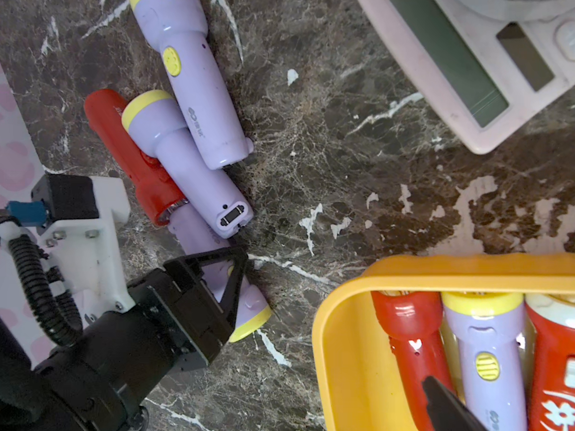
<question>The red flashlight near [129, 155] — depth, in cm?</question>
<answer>29.8cm or so.</answer>
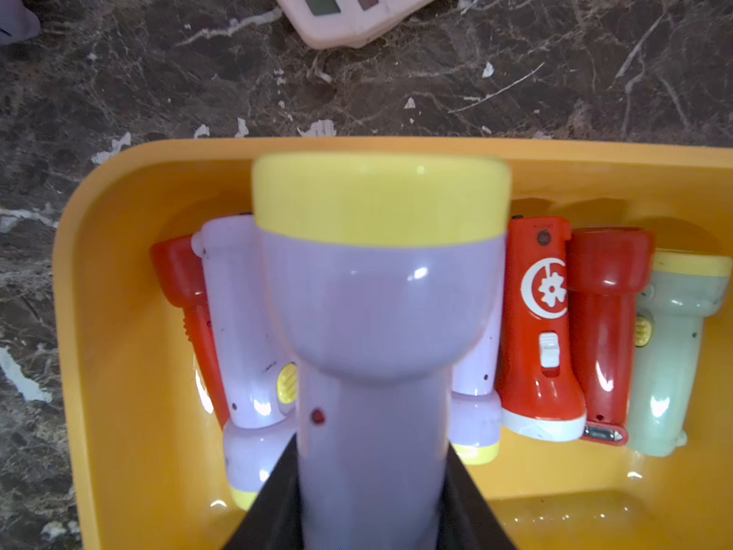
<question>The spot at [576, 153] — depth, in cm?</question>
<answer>12.7cm or so.</answer>
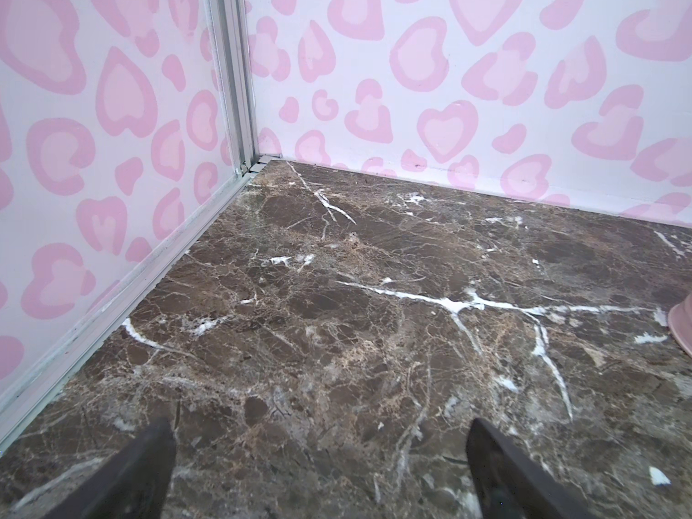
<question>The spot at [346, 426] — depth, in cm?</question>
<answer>19.3cm or so.</answer>
